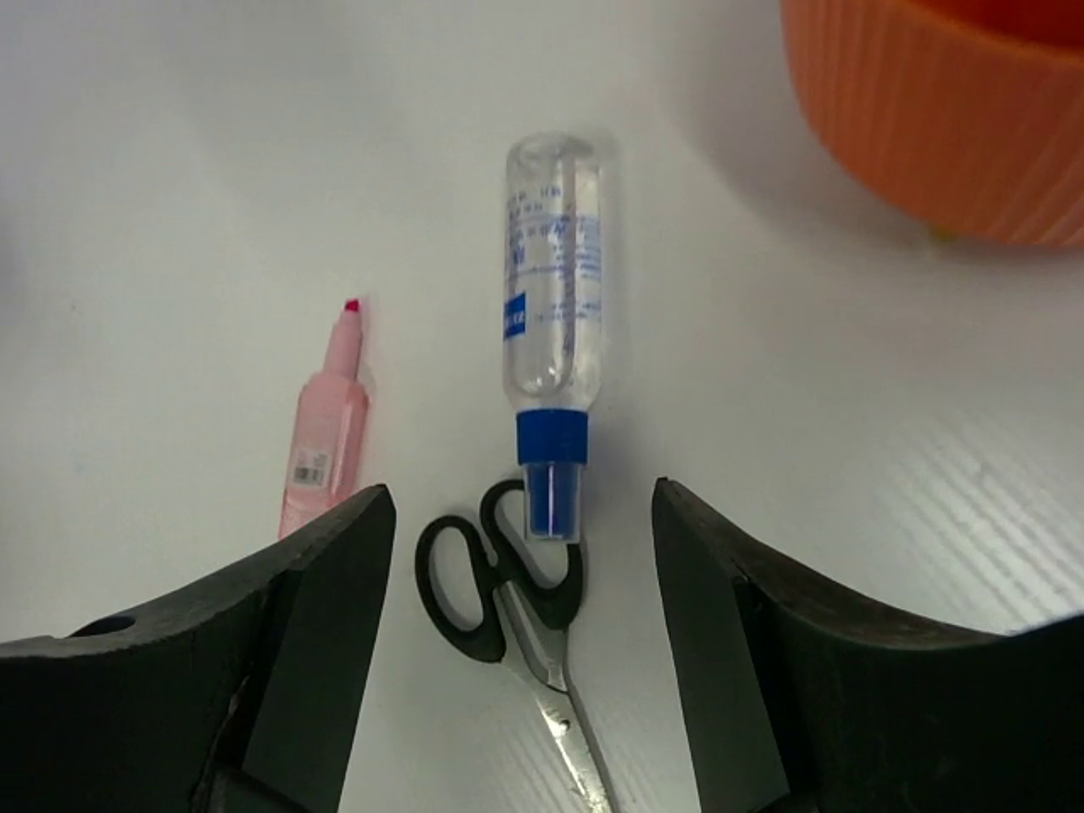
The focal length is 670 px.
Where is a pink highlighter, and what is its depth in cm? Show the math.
Position in the image: (332, 405)
Endpoints: (297, 415), (362, 425)
Size in the image = sqrt((362 - 297)**2 + (425 - 415)**2) = 66 px
True size ~ 2.5 cm
Distance = focal length * true size / size in the image = 670 * 2.5 / 66 = 25.4 cm
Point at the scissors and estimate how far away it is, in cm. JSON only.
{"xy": [520, 634], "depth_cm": 21.9}
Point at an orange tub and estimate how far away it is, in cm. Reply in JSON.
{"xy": [945, 100], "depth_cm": 13.5}
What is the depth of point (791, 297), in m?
0.21
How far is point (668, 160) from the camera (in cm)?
23.4
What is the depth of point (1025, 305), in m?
0.19
